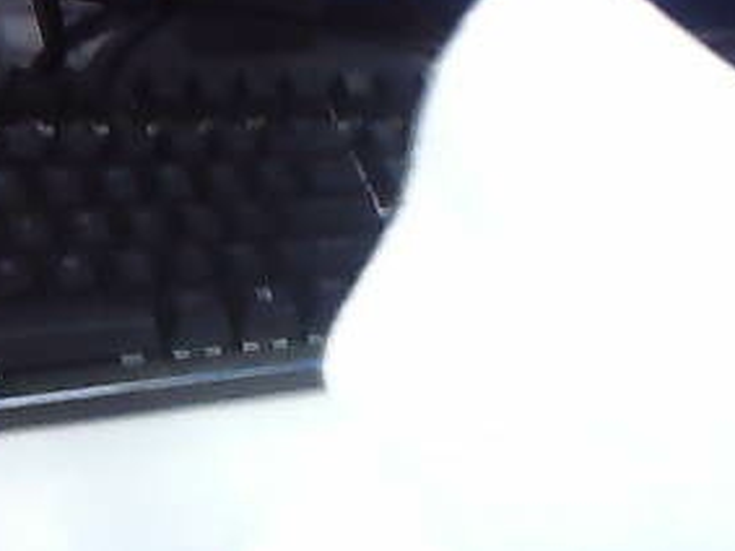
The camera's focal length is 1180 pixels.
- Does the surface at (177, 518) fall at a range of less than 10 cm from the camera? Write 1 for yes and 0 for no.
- 0
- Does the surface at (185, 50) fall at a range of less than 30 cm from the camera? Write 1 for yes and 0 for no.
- 0
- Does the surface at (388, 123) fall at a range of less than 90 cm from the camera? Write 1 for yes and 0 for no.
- 1
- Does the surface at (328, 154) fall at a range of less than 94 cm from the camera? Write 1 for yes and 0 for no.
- 1
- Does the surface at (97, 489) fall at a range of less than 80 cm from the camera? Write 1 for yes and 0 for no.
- 1
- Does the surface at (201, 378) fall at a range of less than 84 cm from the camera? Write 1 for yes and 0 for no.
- 1
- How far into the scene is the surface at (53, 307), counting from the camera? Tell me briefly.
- 37 cm from the camera.
